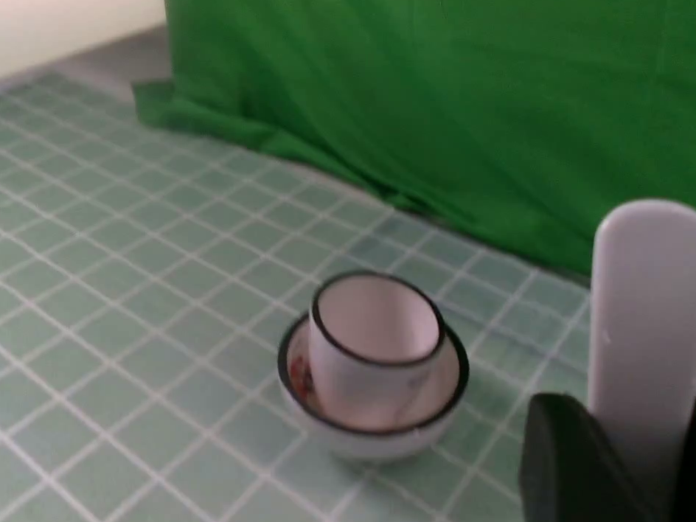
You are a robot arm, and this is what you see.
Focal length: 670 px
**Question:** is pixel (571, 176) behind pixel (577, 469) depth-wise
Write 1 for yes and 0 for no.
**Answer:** 1

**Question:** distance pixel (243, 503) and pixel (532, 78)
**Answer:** Approx. 36.7 cm

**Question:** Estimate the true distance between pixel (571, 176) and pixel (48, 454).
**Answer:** Approx. 41.6 cm

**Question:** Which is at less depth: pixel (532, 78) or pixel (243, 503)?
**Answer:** Pixel (243, 503)

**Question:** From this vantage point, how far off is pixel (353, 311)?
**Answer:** Approx. 40.4 cm

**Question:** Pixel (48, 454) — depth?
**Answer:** Approx. 40.4 cm

